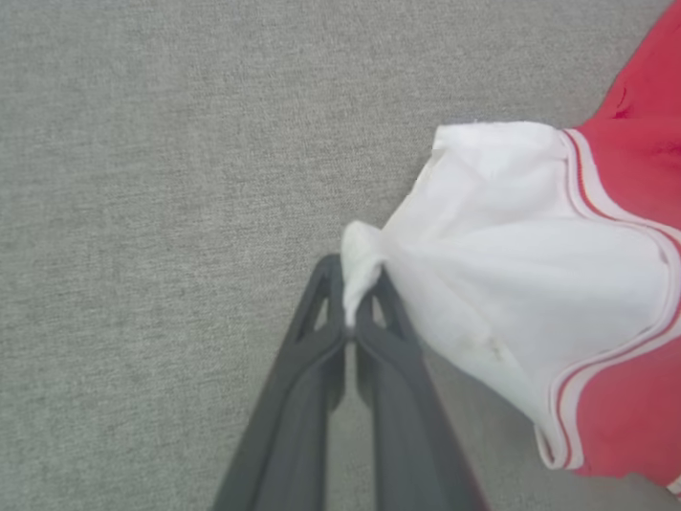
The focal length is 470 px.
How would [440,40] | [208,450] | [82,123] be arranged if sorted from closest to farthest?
[208,450]
[82,123]
[440,40]

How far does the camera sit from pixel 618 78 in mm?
229

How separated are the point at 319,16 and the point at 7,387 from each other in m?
0.20

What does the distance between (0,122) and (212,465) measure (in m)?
0.16

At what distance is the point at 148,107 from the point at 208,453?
142 millimetres

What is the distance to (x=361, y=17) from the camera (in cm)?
23.0

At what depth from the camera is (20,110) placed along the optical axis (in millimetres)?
200

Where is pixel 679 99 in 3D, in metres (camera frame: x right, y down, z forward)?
(0.179, -0.082, 0.229)

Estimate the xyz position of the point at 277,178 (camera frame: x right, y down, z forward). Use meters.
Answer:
(-0.026, -0.033, 0.198)

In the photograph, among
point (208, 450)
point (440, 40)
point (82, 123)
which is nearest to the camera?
point (208, 450)

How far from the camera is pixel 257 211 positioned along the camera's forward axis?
0.19 meters

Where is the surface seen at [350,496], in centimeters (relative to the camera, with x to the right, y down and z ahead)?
(0.4, 8.6, 17.1)

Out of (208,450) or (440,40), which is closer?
(208,450)

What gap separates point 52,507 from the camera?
16.2 cm

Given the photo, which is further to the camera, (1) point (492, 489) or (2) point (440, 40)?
(2) point (440, 40)

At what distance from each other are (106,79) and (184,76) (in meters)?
0.03

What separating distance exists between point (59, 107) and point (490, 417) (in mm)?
219

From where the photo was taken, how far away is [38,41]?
21.3cm

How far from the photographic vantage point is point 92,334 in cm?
17.6

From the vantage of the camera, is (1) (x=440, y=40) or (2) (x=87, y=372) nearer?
(2) (x=87, y=372)

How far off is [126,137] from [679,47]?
293 millimetres

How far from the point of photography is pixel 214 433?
0.17 metres

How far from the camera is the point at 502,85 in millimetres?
222
